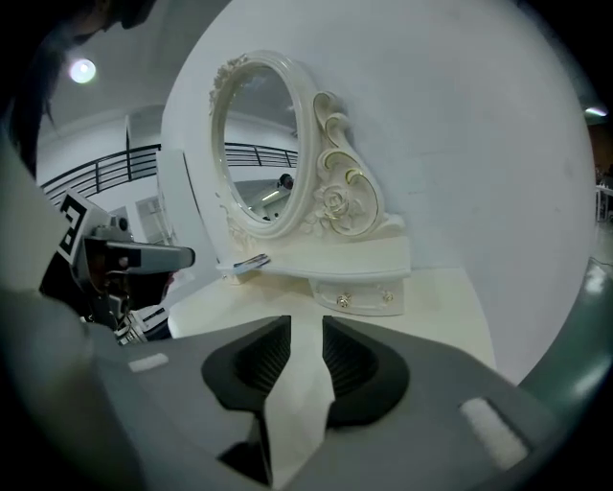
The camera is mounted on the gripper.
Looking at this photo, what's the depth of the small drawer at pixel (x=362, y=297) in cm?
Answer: 21.0
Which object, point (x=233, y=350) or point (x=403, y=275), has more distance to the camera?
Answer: point (x=403, y=275)
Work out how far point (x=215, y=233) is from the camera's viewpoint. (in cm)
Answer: 99.4
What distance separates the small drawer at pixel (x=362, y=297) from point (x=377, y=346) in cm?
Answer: 15.6
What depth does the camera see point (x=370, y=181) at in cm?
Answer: 24.4
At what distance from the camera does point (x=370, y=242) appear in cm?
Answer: 28.4
